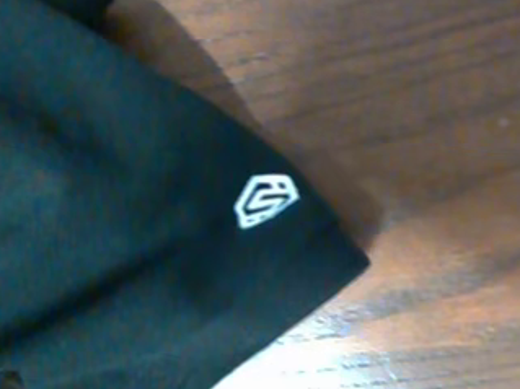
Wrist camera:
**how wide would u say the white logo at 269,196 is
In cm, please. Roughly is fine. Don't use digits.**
Two centimetres

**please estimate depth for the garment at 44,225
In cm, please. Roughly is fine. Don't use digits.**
Fifteen centimetres

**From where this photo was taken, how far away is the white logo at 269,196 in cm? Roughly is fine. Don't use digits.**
Fifteen centimetres

